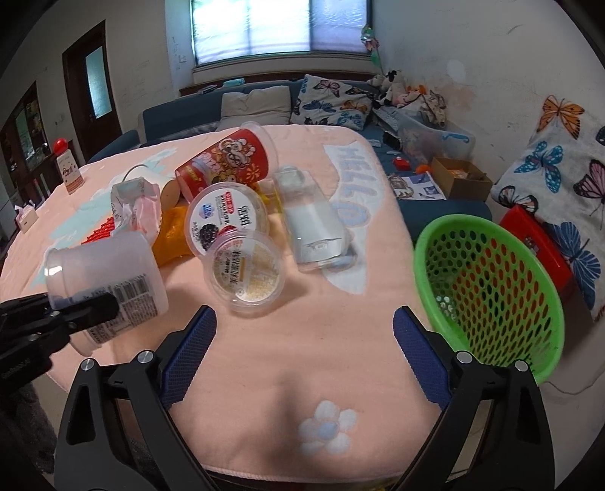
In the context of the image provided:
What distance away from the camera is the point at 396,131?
129.6cm

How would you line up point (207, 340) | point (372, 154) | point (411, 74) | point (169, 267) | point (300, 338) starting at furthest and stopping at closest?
point (411, 74)
point (372, 154)
point (169, 267)
point (300, 338)
point (207, 340)

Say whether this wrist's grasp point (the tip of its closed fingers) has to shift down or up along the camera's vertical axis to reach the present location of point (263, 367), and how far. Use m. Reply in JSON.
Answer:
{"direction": "down", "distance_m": 0.061}

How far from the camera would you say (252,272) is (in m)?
0.192

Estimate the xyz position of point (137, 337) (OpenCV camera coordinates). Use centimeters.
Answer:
(-16.4, 9.2, 17.0)

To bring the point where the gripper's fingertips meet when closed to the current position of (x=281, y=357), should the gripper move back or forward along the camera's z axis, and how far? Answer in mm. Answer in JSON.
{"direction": "forward", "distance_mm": 39}

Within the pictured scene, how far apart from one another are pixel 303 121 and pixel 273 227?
163.6 cm

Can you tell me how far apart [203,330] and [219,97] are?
6.940 ft

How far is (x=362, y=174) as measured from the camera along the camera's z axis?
15.19 inches

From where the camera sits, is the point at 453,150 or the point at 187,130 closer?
the point at 453,150

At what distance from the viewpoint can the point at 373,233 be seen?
274mm

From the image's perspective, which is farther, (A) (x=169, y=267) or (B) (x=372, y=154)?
(B) (x=372, y=154)

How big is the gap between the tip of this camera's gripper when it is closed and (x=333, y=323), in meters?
0.073

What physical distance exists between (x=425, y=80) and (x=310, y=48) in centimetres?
153.5

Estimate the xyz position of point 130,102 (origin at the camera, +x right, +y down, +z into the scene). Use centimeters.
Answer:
(-182.5, -147.8, 157.4)

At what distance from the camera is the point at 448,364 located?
6.3cm

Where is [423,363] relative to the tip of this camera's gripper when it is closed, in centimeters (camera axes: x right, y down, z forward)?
(4.7, 1.2, -5.3)

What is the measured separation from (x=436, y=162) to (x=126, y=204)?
3.744ft

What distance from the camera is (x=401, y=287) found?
21.5 cm

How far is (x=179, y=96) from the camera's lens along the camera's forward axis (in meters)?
1.770

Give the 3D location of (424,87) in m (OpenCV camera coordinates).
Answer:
(0.844, -1.098, 1.206)

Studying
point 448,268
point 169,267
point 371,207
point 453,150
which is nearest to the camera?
point 169,267

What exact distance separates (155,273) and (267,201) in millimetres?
178

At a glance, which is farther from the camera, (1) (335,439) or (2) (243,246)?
(2) (243,246)

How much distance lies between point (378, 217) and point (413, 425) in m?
0.246

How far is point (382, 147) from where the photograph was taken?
1267mm

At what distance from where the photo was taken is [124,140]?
1511 millimetres
